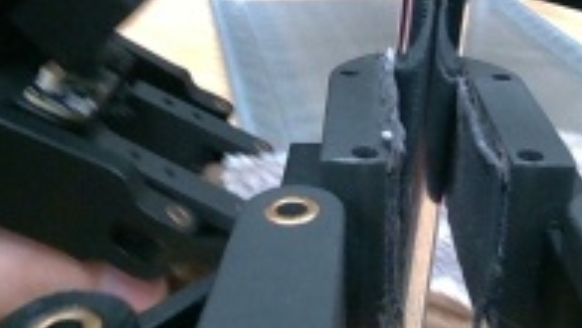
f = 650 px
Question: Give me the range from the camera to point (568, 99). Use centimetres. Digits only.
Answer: 41.0

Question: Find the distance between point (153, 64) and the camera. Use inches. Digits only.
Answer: 8.4

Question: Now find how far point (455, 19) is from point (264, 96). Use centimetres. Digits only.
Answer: 31.5

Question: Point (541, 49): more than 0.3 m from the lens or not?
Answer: Yes.

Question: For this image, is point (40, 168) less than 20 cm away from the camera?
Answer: Yes.

